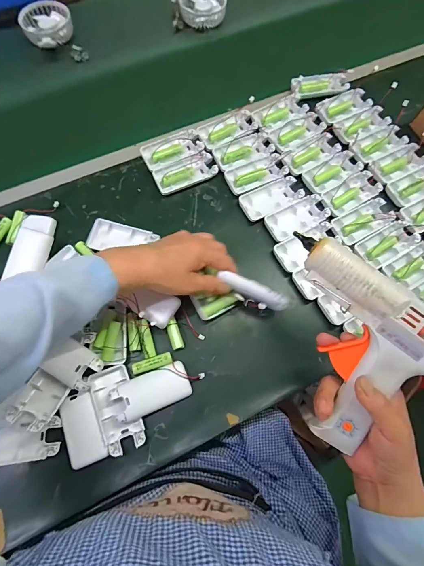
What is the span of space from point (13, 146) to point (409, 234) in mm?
619

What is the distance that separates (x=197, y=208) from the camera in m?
0.473

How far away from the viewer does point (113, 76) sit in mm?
568

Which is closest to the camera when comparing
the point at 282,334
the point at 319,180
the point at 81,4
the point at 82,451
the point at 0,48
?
the point at 82,451

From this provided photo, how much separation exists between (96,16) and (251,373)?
0.720m

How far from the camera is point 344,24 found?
2.090 feet

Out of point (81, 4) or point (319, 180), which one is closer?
point (319, 180)

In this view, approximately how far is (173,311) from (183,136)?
284mm

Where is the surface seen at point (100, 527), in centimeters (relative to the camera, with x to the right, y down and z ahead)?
(-8.9, 19.5, 25.4)

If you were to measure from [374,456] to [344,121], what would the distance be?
0.483 m

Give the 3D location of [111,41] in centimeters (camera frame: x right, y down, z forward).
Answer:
(-18.8, -45.2, 58.4)

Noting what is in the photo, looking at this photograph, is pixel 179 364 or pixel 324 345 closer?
pixel 324 345

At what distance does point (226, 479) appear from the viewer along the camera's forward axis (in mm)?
389

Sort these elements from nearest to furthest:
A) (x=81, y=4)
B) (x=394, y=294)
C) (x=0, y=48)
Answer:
(x=394, y=294)
(x=0, y=48)
(x=81, y=4)

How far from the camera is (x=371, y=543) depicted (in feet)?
1.021

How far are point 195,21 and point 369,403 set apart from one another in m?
0.706

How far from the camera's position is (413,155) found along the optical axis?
503 millimetres

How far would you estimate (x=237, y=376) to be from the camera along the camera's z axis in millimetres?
404

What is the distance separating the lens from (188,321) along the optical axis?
16.45 inches

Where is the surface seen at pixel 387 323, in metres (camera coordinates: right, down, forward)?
(0.163, 0.038, 0.296)

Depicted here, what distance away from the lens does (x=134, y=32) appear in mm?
591

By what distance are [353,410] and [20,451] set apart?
362 millimetres
